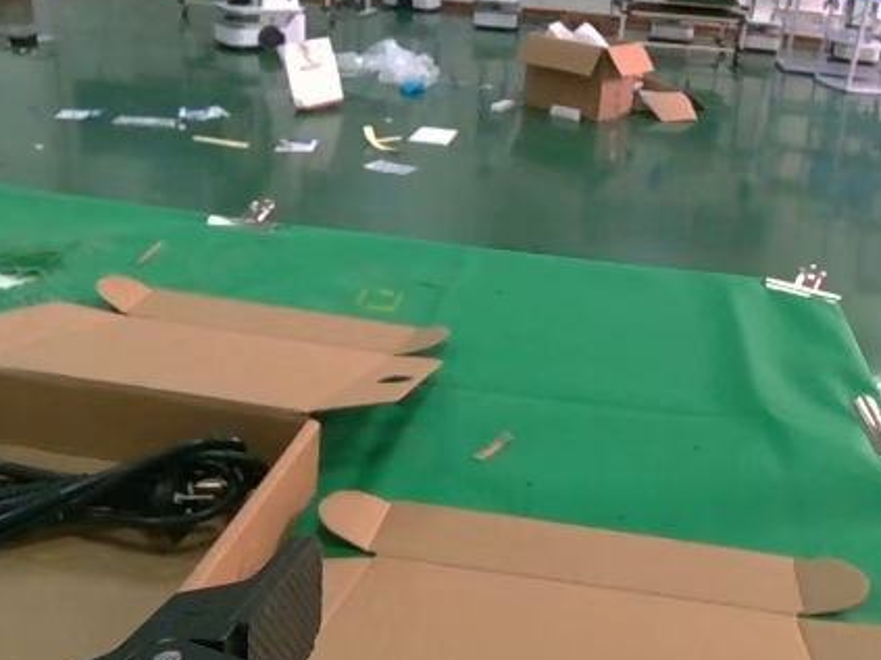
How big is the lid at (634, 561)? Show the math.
Physical size ≈ 30.8 cm
Endpoints: (322, 517), (866, 595)
Apparent size = √((866 − 322)² + (595 − 517)²) = 550 px
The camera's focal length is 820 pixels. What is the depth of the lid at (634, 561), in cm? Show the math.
Distance = focal length × physical size ÷ apparent size = 820 × 30.8 ÷ 550 = 45.9 cm
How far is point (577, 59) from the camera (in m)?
4.428
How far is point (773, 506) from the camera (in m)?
0.520
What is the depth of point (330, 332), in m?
0.681
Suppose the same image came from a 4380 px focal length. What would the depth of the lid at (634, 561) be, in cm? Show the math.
Distance = focal length × physical size ÷ apparent size = 4380 × 30.8 ÷ 550 = 245.3 cm
